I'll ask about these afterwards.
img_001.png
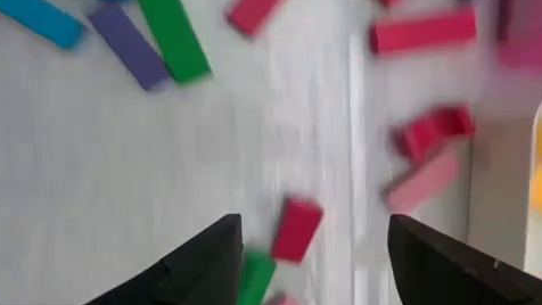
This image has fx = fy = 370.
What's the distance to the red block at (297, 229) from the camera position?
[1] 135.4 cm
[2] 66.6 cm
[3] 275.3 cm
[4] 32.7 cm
4
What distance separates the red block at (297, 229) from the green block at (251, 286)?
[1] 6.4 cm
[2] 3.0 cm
1
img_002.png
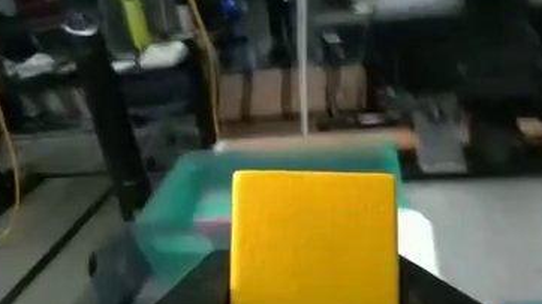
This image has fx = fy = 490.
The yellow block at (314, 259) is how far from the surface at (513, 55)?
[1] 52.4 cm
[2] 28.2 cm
1
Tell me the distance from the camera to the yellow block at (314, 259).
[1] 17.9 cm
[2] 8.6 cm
2
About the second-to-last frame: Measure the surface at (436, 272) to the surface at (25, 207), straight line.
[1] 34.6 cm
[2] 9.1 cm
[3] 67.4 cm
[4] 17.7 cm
1
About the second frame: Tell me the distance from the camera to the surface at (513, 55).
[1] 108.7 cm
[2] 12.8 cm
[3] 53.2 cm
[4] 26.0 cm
3
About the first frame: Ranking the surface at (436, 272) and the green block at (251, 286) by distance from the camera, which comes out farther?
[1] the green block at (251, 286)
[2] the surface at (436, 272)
1
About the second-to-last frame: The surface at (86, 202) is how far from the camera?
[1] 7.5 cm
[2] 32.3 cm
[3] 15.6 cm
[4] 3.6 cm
2
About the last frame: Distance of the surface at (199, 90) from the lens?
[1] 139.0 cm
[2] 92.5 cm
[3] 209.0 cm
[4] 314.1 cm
3
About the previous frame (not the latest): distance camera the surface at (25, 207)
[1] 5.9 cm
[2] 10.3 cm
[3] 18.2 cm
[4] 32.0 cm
4
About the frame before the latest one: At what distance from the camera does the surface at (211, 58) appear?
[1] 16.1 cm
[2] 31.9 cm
2
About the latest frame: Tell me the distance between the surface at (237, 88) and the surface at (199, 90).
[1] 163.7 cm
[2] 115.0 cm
2
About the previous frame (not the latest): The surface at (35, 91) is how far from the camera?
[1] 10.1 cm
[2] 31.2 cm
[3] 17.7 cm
2
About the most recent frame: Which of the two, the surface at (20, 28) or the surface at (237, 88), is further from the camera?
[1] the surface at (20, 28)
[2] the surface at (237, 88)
2
